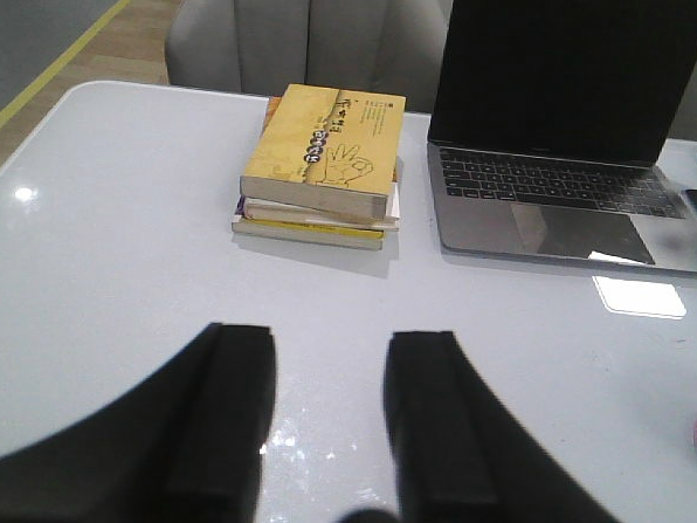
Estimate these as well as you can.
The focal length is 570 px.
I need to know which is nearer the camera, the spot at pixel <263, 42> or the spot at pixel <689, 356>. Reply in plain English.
the spot at pixel <689, 356>
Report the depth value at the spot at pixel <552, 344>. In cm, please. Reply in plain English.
Maybe 51.3 cm.
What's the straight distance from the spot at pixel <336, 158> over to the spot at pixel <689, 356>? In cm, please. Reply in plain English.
Best guess: 37.1 cm.
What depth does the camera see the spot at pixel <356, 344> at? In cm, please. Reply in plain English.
It's roughly 48.9 cm from the lens.
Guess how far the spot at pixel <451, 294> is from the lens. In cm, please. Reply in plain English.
That's 54.7 cm.
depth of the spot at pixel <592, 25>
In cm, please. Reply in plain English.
It's about 65.8 cm away.
